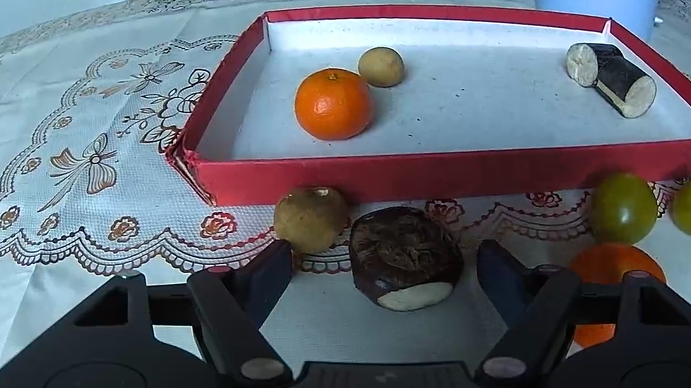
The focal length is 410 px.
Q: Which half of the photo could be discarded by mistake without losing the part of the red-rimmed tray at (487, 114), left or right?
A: left
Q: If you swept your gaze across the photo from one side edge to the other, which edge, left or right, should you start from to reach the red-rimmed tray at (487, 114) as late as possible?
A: left
